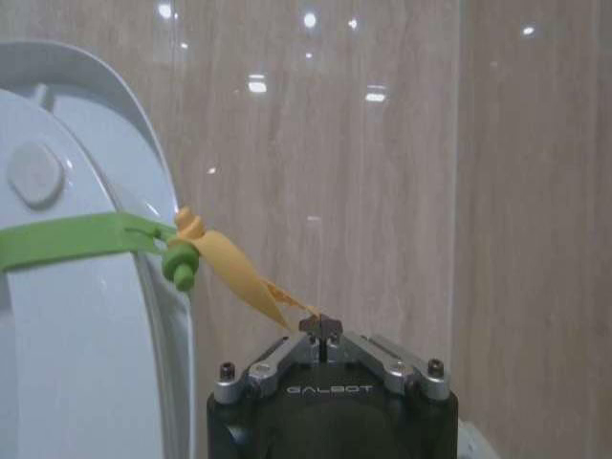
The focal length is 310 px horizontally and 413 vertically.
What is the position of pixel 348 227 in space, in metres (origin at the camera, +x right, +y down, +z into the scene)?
(0.059, -0.010, 0.463)

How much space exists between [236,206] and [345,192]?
16.7cm

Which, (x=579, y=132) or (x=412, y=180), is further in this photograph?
(x=412, y=180)

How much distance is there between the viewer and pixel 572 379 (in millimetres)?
300

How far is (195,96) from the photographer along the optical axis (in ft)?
1.573

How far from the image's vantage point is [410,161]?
46.7cm

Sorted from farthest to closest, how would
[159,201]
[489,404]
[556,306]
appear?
[489,404], [556,306], [159,201]

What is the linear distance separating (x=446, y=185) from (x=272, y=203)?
10.38 inches

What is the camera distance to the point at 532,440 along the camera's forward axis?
13.61 inches

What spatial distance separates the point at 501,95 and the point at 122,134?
460mm

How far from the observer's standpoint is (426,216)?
0.463 metres

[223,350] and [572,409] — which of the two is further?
[223,350]

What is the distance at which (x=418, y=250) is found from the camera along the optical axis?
46.0 cm

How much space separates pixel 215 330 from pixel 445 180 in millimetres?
397

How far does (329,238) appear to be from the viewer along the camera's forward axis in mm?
463

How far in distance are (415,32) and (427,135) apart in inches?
4.87

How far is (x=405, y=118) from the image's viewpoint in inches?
18.52

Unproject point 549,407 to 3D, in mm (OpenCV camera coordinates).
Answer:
(254, 137, 324)

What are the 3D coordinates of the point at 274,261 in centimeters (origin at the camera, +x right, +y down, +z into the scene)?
(-5.2, 2.9, 47.0)

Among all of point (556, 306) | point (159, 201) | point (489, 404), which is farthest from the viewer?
point (489, 404)

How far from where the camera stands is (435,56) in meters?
0.474

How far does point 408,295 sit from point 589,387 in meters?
0.210
